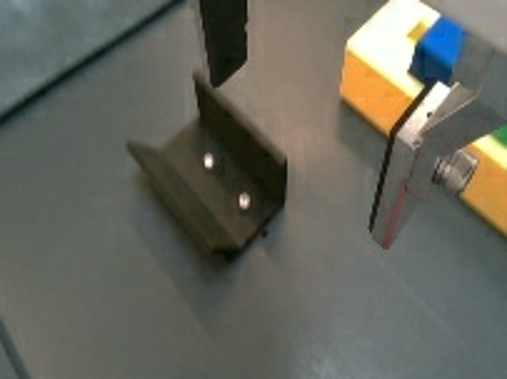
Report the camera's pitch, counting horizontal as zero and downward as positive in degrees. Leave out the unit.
52

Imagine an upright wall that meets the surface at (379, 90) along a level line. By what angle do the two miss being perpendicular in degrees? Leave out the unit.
90

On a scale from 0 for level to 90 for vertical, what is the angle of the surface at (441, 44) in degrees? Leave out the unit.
1

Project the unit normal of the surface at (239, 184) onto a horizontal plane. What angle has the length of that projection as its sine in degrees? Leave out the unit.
1

